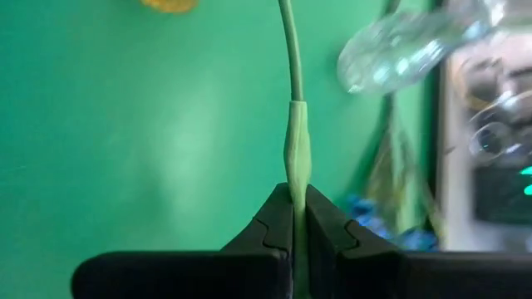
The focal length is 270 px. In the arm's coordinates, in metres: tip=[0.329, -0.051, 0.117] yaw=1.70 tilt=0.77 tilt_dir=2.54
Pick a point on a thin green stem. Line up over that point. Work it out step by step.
Thin green stem: pixel (297, 149)
Spot straight below the gripper: (199, 198)
Error right in the image ~ -0.007 m, after correcting for the viewing angle (in raw pixels, the point is right of the landing spot)
Error up in the image ~ 0.017 m
Image right, in the arm's axes = (cos(yaw), sin(yaw)) = (cos(1.70), sin(1.70)) = (-0.129, 0.992)
Image up, in the arm's axes = (-sin(yaw), cos(yaw)) = (-0.992, -0.129)
Move = error right * image right + error up * image up = -0.007 * (-0.129, 0.992) + 0.017 * (-0.992, -0.129) = (-0.016, -0.009) m
Target = tip + move = (0.329, -0.051) + (-0.016, -0.009) = (0.313, -0.060) m
Distance to move = sqrt((-0.016)**2 + (-0.009)**2) = 0.018 m
Already lined up (within 0.02 m)? 0.018 < 0.02, so yes
